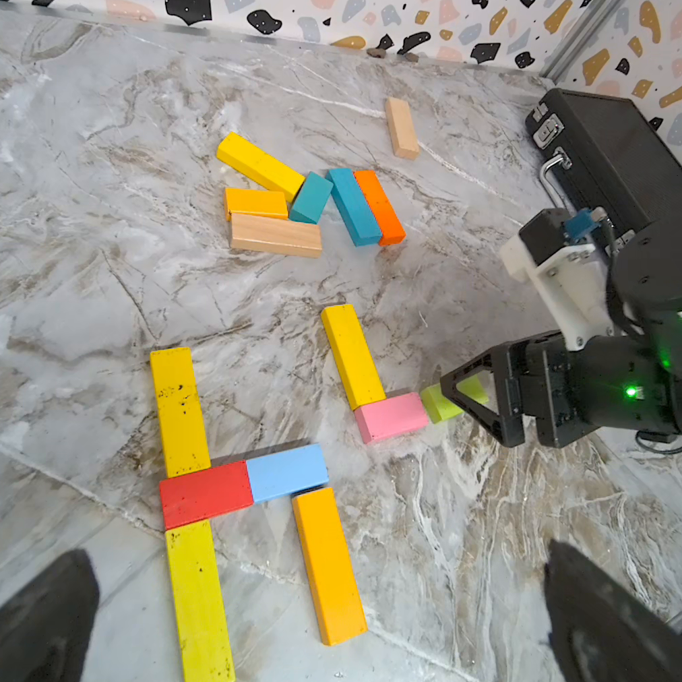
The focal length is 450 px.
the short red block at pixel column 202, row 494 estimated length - 5.8 cm
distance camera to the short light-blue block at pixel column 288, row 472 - 33.6 cm
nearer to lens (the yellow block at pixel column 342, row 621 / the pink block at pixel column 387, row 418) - The yellow block
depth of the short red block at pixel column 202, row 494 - 31.1 cm
